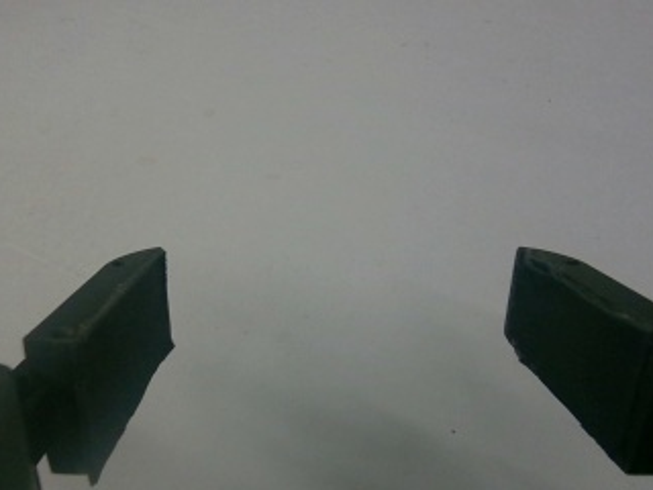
Q: Roughly how far is the surface at (466,444) from the surface at (343,409) in the actual scene?
(A) 3.4 cm
(B) 1.9 cm
A: (A)
Q: Can you tell if the surface at (149,205) is closer to the camera than the surface at (349,56)?
(A) Yes
(B) No
A: (A)
Q: So is the surface at (409,117) further from the camera than 10 cm, would you say?
(A) Yes
(B) No
A: (A)
Q: Depth reading at the surface at (343,409)?
(A) 6.9 cm
(B) 12.8 cm
(C) 3.7 cm
A: (B)
Q: Which is further off, the surface at (466,444) or the surface at (137,152)?
(A) the surface at (137,152)
(B) the surface at (466,444)
A: (A)
